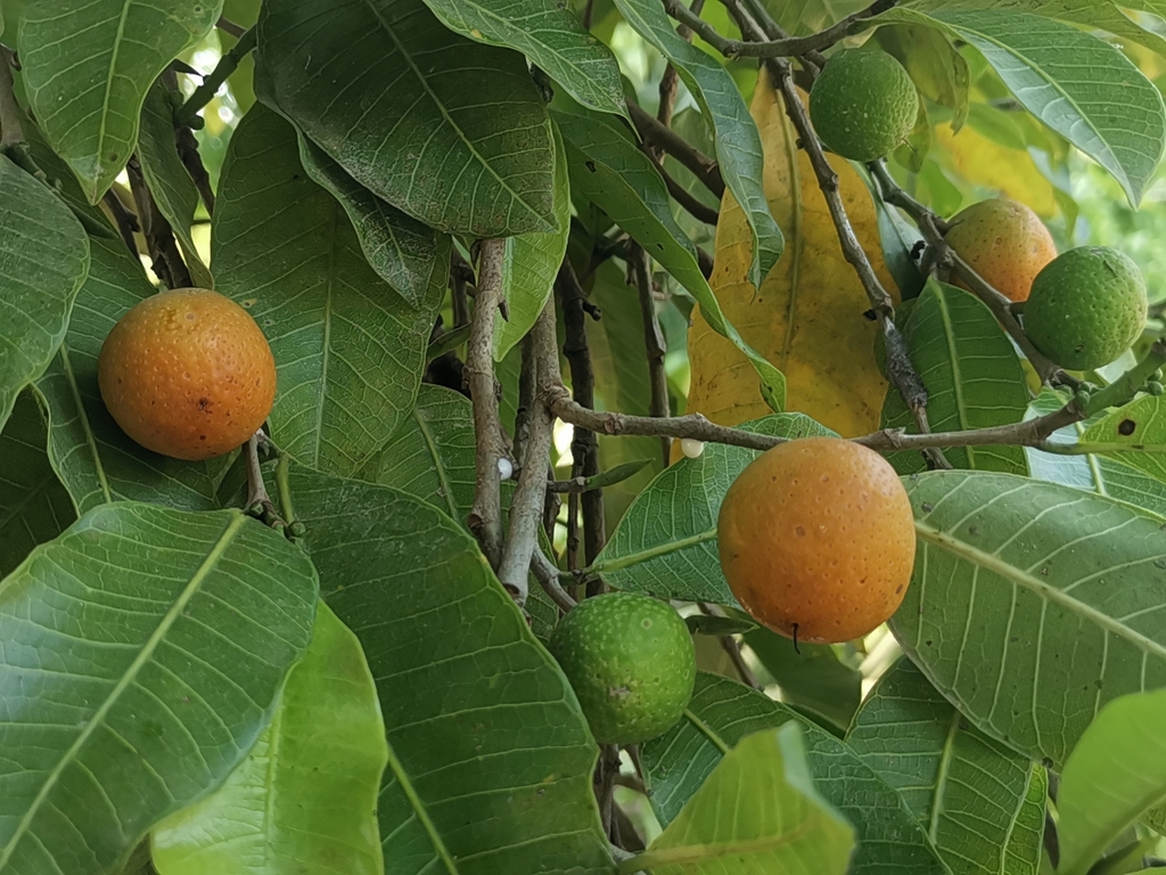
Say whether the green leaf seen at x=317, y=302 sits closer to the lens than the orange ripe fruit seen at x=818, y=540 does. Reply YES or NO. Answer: NO
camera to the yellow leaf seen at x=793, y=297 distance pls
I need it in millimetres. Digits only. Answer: 421
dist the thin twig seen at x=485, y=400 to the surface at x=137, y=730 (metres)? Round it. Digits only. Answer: 0.12
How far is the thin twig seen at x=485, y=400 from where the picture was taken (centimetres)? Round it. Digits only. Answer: 34
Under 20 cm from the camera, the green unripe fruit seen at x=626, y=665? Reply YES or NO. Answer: NO
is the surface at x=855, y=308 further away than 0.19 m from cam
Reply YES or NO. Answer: YES
